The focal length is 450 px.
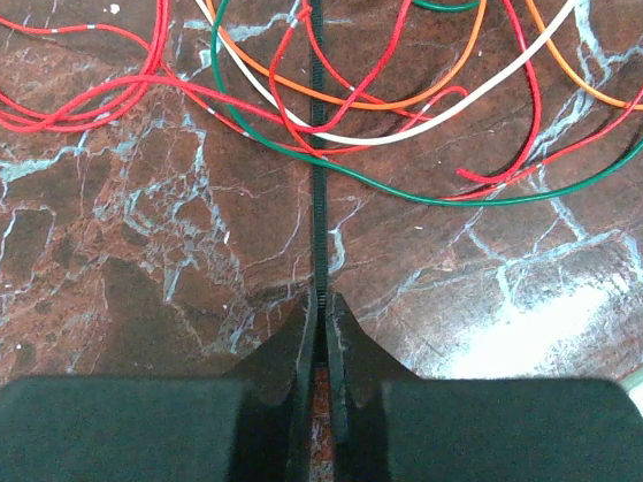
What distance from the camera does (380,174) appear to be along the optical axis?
0.507 feet

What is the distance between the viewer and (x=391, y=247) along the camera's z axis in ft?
0.50

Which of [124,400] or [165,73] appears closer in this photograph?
[124,400]

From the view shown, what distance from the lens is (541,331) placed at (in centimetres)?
15.0

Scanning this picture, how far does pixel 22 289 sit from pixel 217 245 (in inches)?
2.68

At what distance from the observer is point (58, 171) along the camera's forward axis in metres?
0.15

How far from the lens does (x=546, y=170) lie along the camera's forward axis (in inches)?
6.08

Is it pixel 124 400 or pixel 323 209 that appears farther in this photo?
pixel 323 209

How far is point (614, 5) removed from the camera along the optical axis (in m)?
0.16

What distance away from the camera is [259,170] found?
0.15m

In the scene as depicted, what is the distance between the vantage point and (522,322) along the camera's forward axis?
5.91 inches

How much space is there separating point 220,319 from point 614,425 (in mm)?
132

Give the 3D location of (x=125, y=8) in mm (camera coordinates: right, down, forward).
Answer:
(-70, -83, 160)

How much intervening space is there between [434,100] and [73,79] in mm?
126

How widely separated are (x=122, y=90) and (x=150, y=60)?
18 millimetres

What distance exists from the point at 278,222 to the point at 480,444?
4.98 inches

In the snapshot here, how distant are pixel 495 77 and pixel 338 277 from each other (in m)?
0.09

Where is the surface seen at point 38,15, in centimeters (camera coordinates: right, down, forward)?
(-10.1, -8.0, 15.9)

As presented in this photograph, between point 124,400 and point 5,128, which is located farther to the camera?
point 5,128

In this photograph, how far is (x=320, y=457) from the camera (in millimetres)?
120

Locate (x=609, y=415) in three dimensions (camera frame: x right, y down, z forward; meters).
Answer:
(0.021, 0.013, 0.032)
